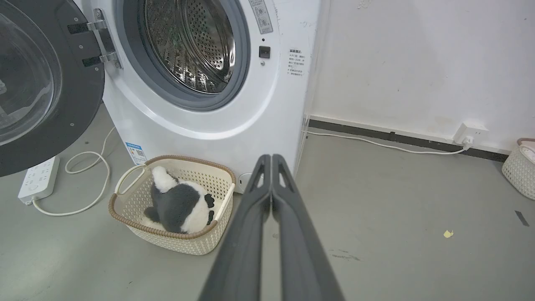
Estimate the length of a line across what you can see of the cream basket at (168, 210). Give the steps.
True span ≈ 25.4 cm
Opposite edges: (159, 246), (184, 157)
Span in pixels = √((184 − 159)² + (246 − 157)²) = 92 px
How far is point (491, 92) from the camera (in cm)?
75.0
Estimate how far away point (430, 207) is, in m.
0.694
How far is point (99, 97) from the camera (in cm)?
52.1
